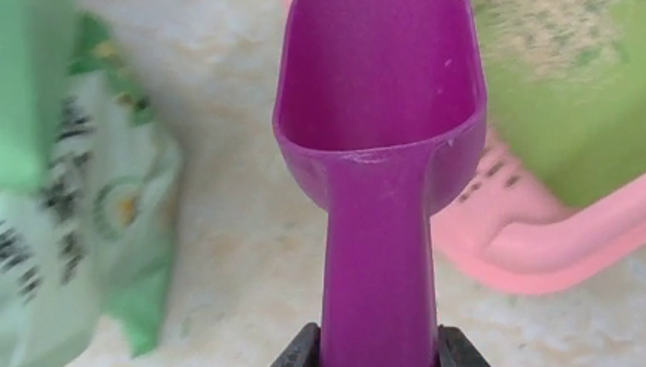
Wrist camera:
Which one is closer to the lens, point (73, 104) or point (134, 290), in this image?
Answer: Point (73, 104).
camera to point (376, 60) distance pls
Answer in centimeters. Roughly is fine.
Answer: 22 cm.
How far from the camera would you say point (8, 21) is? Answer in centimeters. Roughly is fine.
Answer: 29 cm.
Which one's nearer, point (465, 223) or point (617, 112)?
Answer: Point (465, 223).
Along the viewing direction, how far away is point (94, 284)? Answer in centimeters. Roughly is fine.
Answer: 34 cm.
